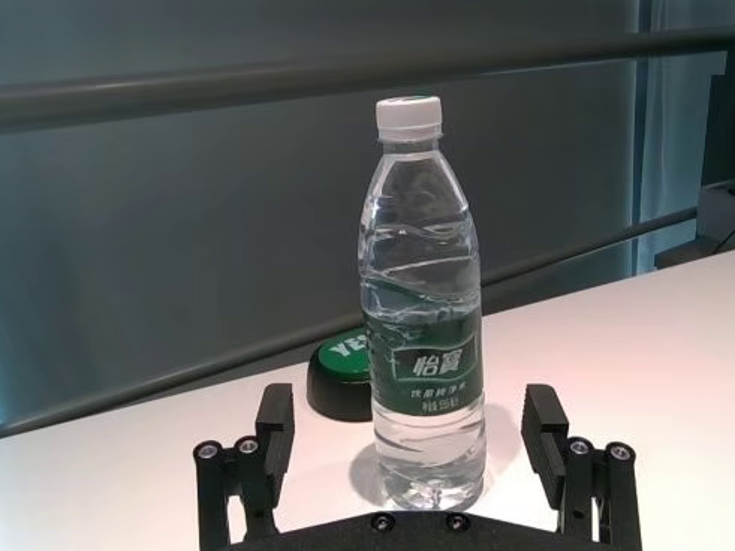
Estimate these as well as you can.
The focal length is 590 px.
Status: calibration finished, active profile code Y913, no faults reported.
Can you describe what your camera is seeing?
A clear plastic water bottle with a green label stands on a white table between two black gripper fingers, with a green-topped button behind it and dark panels and rails in the background.

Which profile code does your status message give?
Y913

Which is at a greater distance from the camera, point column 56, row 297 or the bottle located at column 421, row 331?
It would be point column 56, row 297.

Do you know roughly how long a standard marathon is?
A standard marathon is about 42.2 kilometres long.

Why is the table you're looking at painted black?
The table isn't black; its surface is white.

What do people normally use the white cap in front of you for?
It is used to seal the bottle so the contents don't spill.

